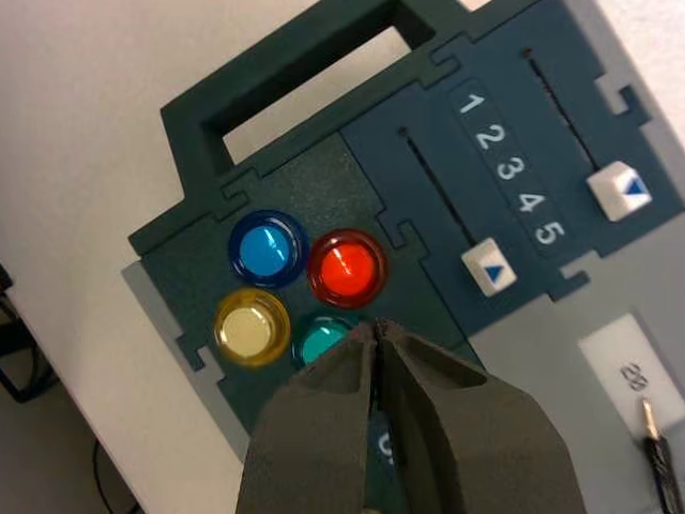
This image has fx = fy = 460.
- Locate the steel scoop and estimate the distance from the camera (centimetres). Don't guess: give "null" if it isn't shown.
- null
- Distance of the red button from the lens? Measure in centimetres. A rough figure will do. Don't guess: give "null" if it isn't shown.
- ~18 centimeters
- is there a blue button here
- yes
